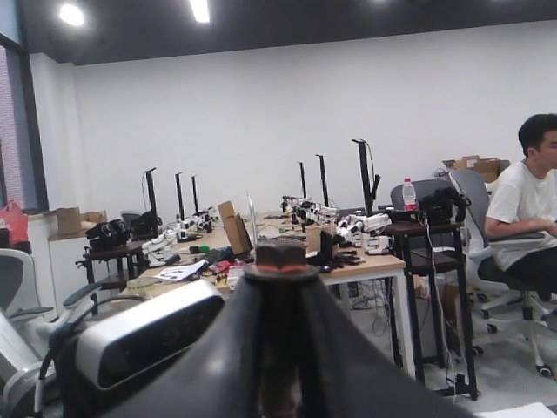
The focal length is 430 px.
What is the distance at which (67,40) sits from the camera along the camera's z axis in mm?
4624

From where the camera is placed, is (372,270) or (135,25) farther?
(135,25)

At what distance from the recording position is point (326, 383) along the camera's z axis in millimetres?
71

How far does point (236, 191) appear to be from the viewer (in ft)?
14.904

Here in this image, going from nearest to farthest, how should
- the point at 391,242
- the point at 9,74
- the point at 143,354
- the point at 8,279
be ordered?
the point at 143,354 → the point at 391,242 → the point at 8,279 → the point at 9,74

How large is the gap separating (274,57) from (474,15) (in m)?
2.178

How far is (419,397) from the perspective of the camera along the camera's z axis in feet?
0.213

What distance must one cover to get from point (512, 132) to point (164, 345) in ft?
16.304

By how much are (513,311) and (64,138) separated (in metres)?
4.295

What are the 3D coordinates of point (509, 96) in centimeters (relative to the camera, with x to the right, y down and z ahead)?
(241.3, -97.0, 450.0)

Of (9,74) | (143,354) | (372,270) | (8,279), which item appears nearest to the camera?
(143,354)

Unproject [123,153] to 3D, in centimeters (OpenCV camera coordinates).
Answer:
(-167.9, -37.7, 459.3)

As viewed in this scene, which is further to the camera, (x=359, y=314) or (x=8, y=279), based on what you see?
(x=359, y=314)

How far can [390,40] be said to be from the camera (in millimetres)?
4589

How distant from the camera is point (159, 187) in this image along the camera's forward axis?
4557mm

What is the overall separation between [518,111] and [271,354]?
5.109 meters

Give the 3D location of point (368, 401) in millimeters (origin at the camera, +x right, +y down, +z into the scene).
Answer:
(13, 31, 63)

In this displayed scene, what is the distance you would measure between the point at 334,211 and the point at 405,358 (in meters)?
1.177

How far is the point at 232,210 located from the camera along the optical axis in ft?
6.965

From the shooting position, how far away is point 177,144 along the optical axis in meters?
4.575

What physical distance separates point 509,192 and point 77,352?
88.91 inches

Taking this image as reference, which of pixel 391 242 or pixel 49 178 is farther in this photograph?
pixel 49 178

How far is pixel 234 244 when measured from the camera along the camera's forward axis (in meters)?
2.139
